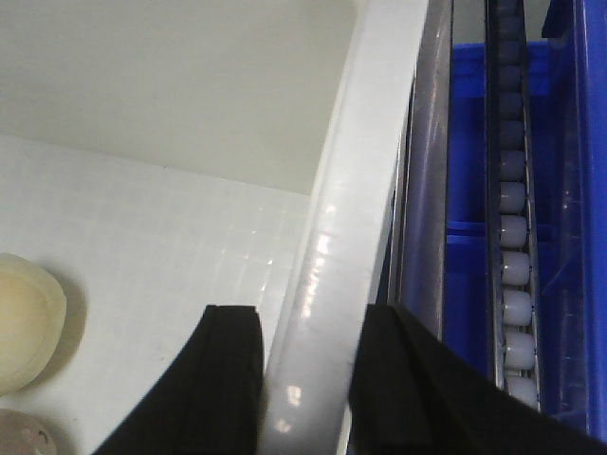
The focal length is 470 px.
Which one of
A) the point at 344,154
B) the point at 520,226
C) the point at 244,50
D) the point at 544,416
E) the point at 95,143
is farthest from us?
the point at 520,226

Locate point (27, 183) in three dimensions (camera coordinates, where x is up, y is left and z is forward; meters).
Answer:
(0.022, 0.218, 0.371)

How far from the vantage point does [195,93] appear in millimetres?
236

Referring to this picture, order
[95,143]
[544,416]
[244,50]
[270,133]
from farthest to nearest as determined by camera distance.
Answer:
1. [95,143]
2. [270,133]
3. [244,50]
4. [544,416]

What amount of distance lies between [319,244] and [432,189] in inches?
11.05

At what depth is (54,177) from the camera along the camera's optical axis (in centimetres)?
36.7

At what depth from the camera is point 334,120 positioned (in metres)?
0.110

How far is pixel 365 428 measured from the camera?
8.5cm

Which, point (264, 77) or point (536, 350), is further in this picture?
point (536, 350)

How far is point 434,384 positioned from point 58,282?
0.999 feet

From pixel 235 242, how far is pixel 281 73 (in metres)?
0.160

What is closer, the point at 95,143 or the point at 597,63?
the point at 597,63

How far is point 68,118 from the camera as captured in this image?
314 millimetres

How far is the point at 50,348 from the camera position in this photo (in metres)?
0.299

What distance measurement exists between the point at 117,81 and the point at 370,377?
0.715ft

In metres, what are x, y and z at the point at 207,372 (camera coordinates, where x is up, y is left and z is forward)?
(-0.030, 0.018, 0.087)

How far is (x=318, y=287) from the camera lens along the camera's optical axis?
9.9 centimetres

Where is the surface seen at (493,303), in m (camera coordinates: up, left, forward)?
(-0.078, -0.159, 0.395)

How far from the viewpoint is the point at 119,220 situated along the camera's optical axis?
34.7 centimetres

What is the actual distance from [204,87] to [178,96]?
0.025 meters

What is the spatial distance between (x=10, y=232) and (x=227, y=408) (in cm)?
35.1

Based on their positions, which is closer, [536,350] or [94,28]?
[94,28]

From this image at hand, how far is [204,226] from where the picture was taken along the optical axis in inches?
13.11
